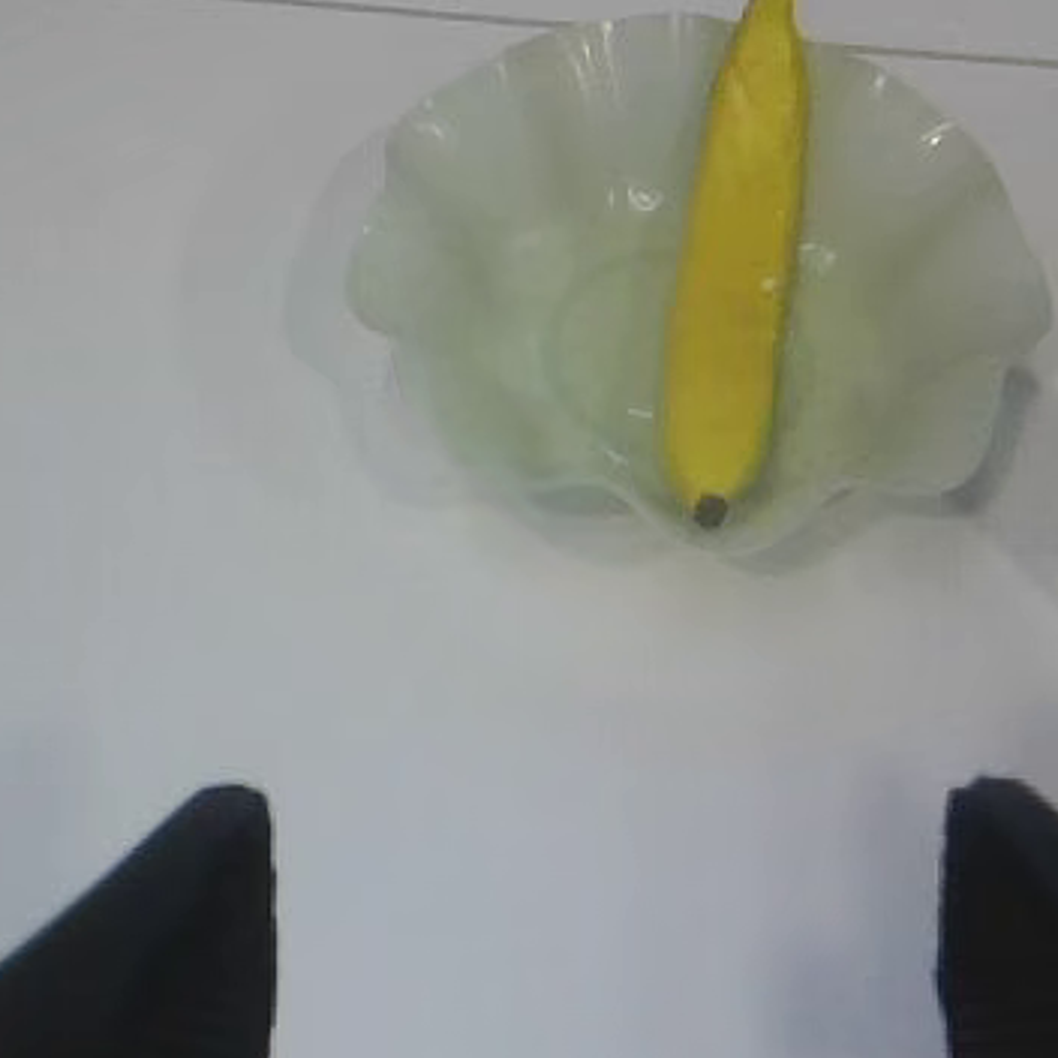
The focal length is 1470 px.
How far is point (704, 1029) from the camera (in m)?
0.390
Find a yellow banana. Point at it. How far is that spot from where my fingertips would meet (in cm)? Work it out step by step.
Where the fingertips would meet: pixel (609, 887), depth ≈ 12.0 cm
Yellow banana: pixel (743, 217), depth ≈ 48.8 cm
Ahead = object depth − fingertip depth = 48.8 − 12.0 = 36.8 cm
Right of the fingertips ≈ 5.1 cm
Down from the fingertips ≈ -12.4 cm
Distance = √(ahead² + right² + down²) = √(36.8² + 5.1² + (-12.4)²) = 39.2 cm
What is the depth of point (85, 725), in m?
0.425
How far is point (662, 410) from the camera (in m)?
0.454
